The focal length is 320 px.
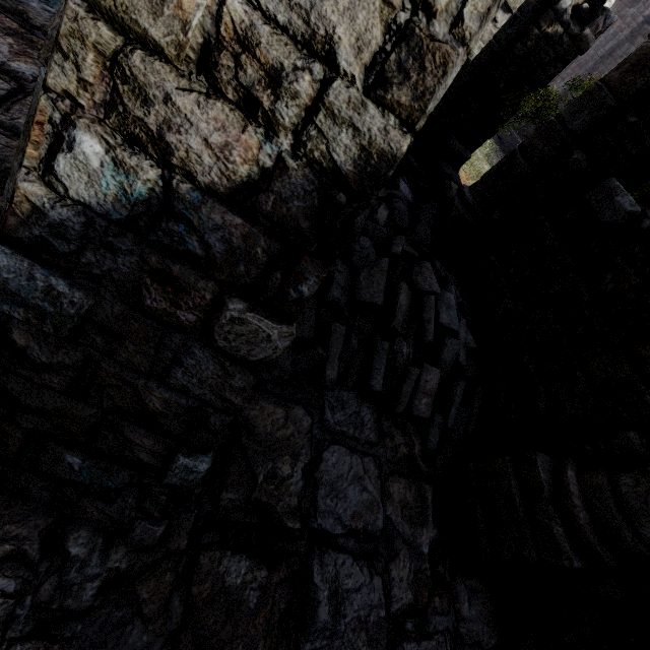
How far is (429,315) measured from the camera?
4512 mm

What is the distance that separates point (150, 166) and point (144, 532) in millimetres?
2179

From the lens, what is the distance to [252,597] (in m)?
2.42

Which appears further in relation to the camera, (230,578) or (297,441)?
(297,441)

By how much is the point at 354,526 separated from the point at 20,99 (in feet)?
17.6

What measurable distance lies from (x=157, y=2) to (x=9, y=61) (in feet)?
12.7

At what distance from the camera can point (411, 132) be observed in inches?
52.4

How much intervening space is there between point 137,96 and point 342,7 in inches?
32.5

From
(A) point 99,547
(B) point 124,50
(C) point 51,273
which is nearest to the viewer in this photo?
(B) point 124,50

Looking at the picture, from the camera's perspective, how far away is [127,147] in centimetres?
130

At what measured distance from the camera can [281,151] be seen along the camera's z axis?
4.35 ft

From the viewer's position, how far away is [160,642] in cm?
203

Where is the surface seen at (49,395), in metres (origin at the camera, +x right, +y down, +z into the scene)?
(-1.45, 0.37, 1.71)

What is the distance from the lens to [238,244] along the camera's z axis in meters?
1.46

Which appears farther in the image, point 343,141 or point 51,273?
point 51,273

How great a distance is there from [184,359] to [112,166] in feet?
2.95

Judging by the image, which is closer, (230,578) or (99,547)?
(99,547)

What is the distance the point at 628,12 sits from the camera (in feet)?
66.8

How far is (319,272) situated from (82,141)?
1.07m

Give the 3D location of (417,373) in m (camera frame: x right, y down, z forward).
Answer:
(1.19, 0.62, 4.16)

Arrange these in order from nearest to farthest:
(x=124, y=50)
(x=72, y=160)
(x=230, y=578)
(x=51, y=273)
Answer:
(x=124, y=50), (x=72, y=160), (x=51, y=273), (x=230, y=578)

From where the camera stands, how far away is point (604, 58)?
21.3 metres

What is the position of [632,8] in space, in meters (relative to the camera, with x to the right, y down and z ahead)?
(19.13, -19.70, 20.23)
